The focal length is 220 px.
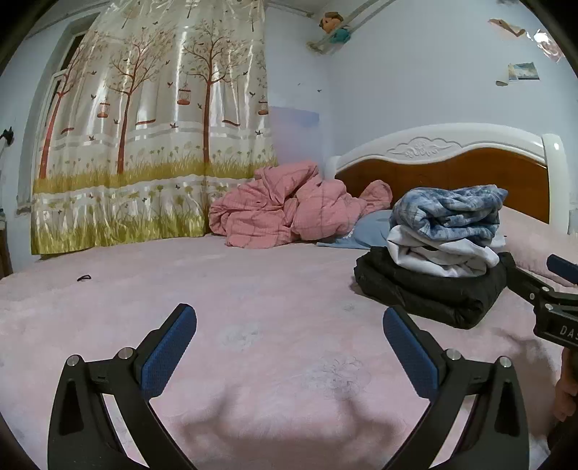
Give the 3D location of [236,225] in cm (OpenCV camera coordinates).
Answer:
(-23.6, -7.2, 99.5)

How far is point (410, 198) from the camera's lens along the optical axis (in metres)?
0.32

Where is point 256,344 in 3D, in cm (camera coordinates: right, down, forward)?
(-4.3, 14.3, 27.9)

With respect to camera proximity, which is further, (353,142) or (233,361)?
(353,142)

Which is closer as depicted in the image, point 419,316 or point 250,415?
point 250,415

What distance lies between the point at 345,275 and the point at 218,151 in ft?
3.30

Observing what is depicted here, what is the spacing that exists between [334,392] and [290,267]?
17.35 inches

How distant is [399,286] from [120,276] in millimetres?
708

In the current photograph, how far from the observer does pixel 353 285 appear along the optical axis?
47.1 cm

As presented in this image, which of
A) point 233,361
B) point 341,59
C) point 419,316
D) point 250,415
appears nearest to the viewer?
point 250,415

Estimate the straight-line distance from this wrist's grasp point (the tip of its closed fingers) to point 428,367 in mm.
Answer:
89

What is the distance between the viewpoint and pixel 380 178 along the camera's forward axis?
111.2cm

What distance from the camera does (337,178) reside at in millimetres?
1422

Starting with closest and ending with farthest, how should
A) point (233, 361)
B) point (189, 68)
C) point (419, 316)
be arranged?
point (233, 361) → point (419, 316) → point (189, 68)

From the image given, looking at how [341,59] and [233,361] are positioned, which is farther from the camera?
[341,59]

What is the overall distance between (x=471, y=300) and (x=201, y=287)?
1.728 feet

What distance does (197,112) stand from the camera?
100.7 centimetres

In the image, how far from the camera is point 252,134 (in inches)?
48.33

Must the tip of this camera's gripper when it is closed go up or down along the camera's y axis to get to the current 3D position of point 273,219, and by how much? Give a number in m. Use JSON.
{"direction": "up", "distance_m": 0.124}

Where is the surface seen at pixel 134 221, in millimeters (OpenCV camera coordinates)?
(-822, -105, 982)

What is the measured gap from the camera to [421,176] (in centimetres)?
89.0

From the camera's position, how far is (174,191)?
1.02 meters

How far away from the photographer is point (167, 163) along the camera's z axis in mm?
973

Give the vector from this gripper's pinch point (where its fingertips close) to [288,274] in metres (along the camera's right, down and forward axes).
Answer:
(0.000, 0.052, 0.427)

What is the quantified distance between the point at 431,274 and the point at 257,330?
0.29 meters

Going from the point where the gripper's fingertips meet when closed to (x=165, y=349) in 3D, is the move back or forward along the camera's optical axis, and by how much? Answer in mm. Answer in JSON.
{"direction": "back", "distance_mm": 56}

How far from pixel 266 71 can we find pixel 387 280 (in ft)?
5.06
